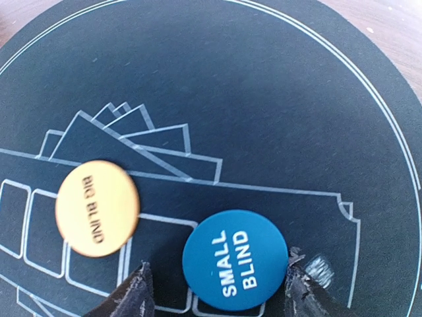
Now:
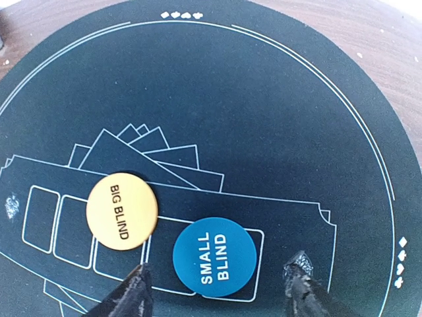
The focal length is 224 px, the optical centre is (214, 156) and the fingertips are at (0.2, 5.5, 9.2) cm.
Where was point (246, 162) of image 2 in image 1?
[248, 144]
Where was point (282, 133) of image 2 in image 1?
[290, 109]
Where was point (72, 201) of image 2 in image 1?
[43, 197]
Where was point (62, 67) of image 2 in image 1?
[39, 50]
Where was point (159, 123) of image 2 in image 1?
[142, 100]
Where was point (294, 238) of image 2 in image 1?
[310, 239]
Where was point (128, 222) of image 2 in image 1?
[103, 222]
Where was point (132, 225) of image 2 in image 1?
[107, 225]
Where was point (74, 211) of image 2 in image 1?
[45, 209]
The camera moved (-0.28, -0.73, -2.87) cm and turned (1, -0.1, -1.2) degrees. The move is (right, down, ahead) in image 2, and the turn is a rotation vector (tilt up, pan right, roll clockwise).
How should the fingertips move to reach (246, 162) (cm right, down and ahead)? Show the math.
Match in image 1: (248, 144)
Lens distortion: small
Corrected for the turn = (248, 144) rotated by (-1, 0.1, 1.2) degrees = (249, 149)
Shift in y = 149 − 162 = -13 px
Pixels from centre = 149 − 156 = -7 px
Depth = (focal length × move down − pixels from centre × move ahead) ÷ shift = (224 × (-0.73) − (-7) × (-2.87)) ÷ (-13) = (-163.52 − 20.09) ÷ (-13) = -183.61 ÷ (-13) = 14.1 cm
Right of the camera = (x − centre x) × depth ÷ focal length = (246 − 214) × 14.1 ÷ 224 = 2.0 cm
Down from the camera = (y − centre y) × depth ÷ focal length = (162 − 156) × 14.1 ÷ 224 = 0.4 cm
Offset = (right, down, depth) − fingertips = (2.0, 0.4, 14.1) − (0.2, 5.5, 9.2) = (1.8, -5.1, 4.9) cm
If I closed now, would that point be between the fingertips? no
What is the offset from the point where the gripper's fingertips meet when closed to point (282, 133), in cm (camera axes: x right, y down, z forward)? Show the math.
Match in image 1: (290, 109)
Lens distortion: small
Corrected for the turn = (290, 109) rotated by (-1, 0.1, 1.2) degrees = (291, 115)
Shift in y = 115 − 133 = -18 px
Pixels from centre = 115 − 156 = -41 px
Depth = (focal length × move down − pixels from centre × move ahead) ÷ shift = (224 × (-0.73) − (-41) × (-2.87)) ÷ (-18) = (-163.52 − 117.67) ÷ (-18) = -281.19 ÷ (-18) = 15.6 cm
Right of the camera ≈ 5.0 cm
Down from the camera ≈ -1.7 cm
Offset = (right, down, depth) − fingertips = (5.0, -1.7, 15.6) − (0.2, 5.5, 9.2) = (4.8, -7.2, 6.4) cm
If I closed now, would that point be between the fingertips? no
